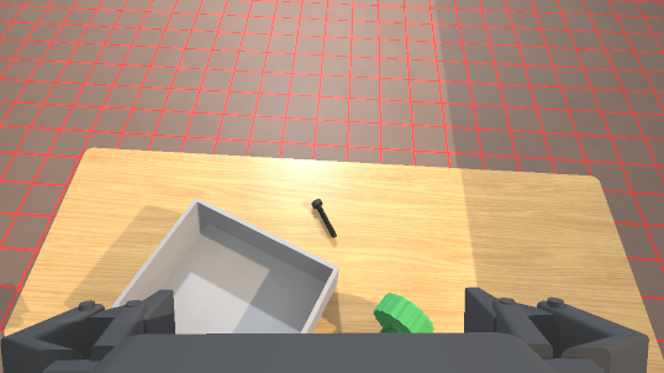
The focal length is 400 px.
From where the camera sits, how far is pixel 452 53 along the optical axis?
1.844ft

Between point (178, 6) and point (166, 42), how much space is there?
0.082 meters

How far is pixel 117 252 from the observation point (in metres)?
0.387

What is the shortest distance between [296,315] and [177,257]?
0.416 ft

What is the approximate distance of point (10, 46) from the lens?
54.0 centimetres

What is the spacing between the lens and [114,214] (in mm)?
409

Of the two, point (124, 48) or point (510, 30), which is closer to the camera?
point (124, 48)

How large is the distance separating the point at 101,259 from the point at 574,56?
0.638 m

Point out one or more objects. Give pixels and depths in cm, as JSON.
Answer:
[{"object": "tray", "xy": [233, 277], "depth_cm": 37.7}, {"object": "bolt", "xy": [328, 225], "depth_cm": 40.5}]

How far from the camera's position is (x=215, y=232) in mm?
400

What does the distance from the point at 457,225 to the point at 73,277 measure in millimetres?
385

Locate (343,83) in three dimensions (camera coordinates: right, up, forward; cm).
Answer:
(1.5, 13.4, 52.5)

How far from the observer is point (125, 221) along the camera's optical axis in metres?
0.405

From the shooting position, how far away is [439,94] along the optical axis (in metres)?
0.521

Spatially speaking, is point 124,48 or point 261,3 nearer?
point 124,48

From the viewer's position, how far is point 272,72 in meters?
0.531

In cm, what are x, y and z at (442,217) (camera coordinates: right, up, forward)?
(11.4, -3.3, 42.4)
